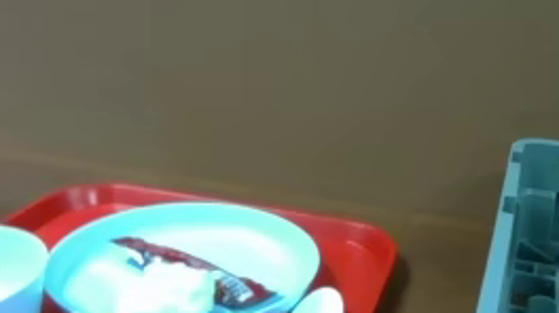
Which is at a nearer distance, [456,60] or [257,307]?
[257,307]

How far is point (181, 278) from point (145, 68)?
25.7 cm

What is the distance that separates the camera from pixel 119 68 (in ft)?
2.280

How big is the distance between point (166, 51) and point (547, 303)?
417 millimetres

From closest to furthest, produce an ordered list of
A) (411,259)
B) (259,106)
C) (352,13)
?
(411,259), (352,13), (259,106)

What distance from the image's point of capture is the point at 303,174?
0.663 metres

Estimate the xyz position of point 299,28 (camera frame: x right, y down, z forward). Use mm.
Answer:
(21, -111, 618)

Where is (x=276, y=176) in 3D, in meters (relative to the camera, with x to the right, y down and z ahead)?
(0.000, 0.020, 0.674)

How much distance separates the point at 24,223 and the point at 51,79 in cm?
19.3

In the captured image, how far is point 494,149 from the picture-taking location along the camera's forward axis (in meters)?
0.588

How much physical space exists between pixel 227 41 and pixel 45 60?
7.55 inches

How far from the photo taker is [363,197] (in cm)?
64.9

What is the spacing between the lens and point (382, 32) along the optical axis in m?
0.593

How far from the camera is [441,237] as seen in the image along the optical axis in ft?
1.904

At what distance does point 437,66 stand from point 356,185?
137 millimetres

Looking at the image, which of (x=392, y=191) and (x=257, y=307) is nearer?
(x=257, y=307)

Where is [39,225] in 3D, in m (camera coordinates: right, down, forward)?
(-0.188, 0.057, 0.593)

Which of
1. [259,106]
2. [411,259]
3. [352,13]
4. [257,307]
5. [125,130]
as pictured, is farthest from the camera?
[125,130]

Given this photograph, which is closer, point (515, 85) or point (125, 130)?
point (515, 85)

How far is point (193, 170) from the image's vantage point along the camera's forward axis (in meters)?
0.704

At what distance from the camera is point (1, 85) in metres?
0.750

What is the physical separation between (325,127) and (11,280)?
0.291 metres

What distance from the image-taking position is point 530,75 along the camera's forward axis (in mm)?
558
